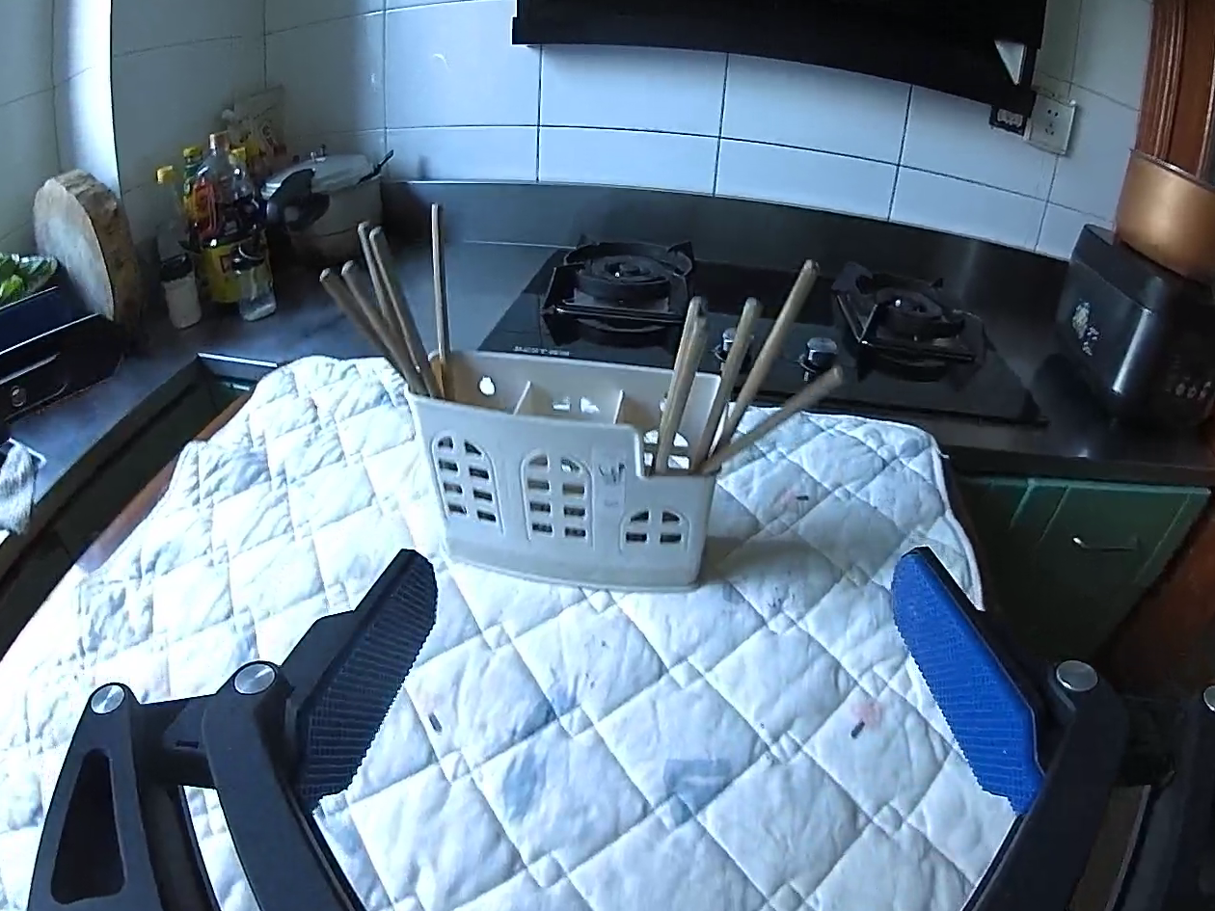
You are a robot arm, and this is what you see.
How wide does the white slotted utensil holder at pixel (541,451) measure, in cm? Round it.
18 cm

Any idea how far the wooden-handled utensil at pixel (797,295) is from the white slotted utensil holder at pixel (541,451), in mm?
168 mm

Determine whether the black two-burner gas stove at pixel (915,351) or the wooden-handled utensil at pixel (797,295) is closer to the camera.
the wooden-handled utensil

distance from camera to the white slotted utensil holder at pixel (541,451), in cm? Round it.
34 cm

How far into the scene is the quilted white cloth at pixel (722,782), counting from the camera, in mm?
279 mm

